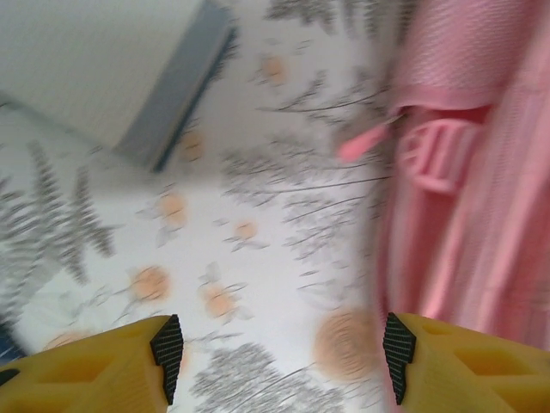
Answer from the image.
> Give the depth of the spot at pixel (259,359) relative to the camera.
18.5 centimeters
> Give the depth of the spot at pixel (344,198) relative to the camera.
19.2 centimeters
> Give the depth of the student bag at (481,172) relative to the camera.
13.8 centimeters
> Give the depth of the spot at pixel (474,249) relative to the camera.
13.7 centimeters
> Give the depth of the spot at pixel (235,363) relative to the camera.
18.3 centimeters
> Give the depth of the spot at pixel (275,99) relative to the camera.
18.8 centimeters
